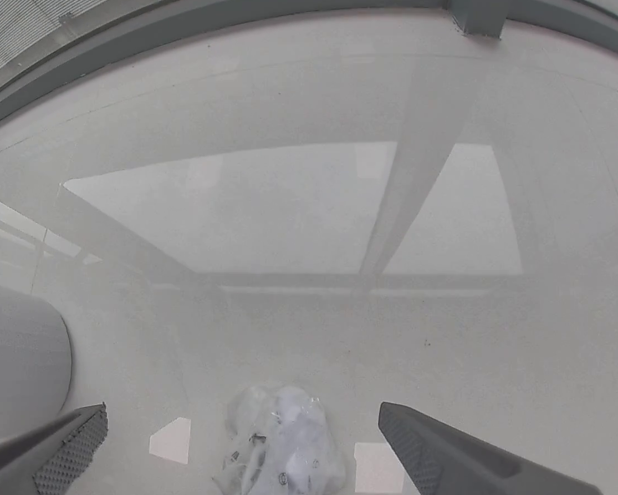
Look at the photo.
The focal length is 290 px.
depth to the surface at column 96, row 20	401 mm
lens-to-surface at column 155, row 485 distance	193 mm
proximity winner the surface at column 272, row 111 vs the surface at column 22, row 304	the surface at column 22, row 304
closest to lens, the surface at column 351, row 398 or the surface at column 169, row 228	the surface at column 351, row 398
